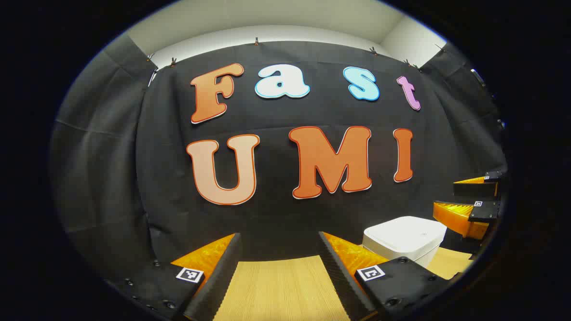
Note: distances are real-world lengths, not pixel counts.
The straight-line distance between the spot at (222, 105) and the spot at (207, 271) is 0.617 m.
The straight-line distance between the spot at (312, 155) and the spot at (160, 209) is 0.689 m.
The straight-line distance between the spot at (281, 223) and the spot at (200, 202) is 0.331 m.
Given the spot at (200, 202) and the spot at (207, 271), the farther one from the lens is the spot at (200, 202).
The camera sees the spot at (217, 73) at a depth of 0.551 m.
